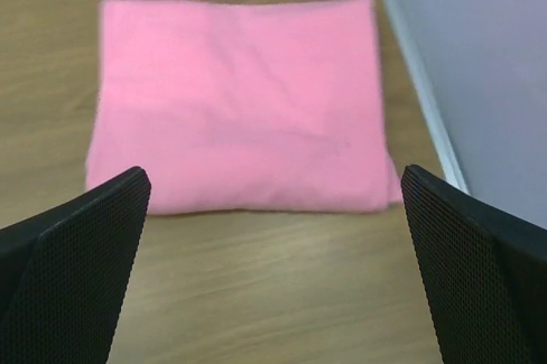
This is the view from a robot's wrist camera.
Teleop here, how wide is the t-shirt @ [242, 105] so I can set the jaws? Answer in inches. 9.9 in
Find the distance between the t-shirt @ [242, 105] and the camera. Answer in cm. 39.6 cm
